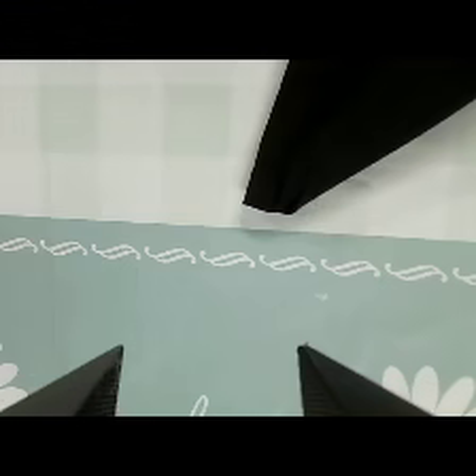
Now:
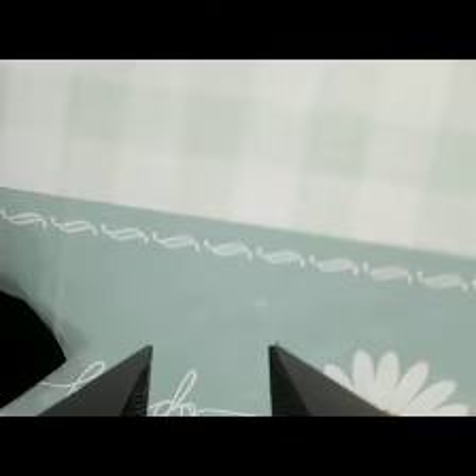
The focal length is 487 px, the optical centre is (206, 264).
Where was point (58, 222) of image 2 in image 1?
[47, 245]
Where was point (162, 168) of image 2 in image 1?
[147, 177]
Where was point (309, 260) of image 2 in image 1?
[320, 265]
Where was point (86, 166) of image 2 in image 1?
[68, 183]
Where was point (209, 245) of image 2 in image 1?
[206, 256]
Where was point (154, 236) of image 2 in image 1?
[146, 252]
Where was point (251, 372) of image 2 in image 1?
[267, 393]
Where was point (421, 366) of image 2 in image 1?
[467, 380]
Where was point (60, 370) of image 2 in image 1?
hidden
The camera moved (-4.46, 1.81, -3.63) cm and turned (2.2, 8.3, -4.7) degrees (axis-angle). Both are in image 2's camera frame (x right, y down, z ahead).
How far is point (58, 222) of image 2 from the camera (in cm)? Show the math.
In image 1: (47, 245)
Lens distortion: small
Corrected for the turn = (47, 245) rotated by (-2.2, -8.3, 4.7) degrees = (-34, 246)
Disparity in x = -34 - 58 = -92 px
Pixels from centre = -34 - 206 = -240 px
Depth = (focal length × move right - pixels from centre × move ahead) / disparity = (487 × (-4.46) - (-240) × (-3.63)) / (-92) = (-2172.02 - 871.2) / (-92) = -3043.22 / (-92) = 33.1 cm
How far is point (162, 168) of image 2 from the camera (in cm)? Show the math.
In image 1: (147, 177)
Lens distortion: small
Corrected for the turn = (147, 177) rotated by (-2.2, -8.3, 4.7) degrees = (81, 187)
Disparity in x = 81 - 162 = -81 px
Pixels from centre = 81 - 206 = -125 px
Depth = (focal length × move right - pixels from centre × move ahead) / disparity = (487 × (-4.46) - (-125) × (-3.63)) / (-81) = (-2172.02 - 453.75) / (-81) = -2625.77 / (-81) = 32.4 cm
